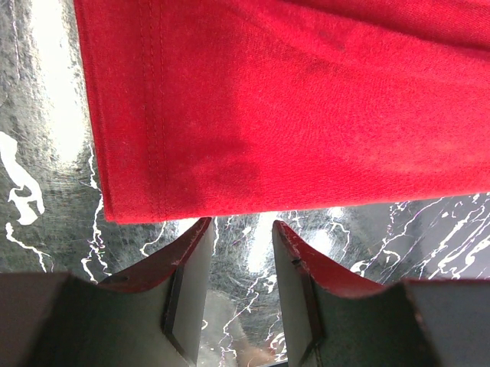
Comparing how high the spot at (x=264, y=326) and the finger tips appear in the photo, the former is lower.
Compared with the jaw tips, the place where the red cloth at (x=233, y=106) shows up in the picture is higher.
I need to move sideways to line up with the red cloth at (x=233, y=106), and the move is 4 mm to the left.
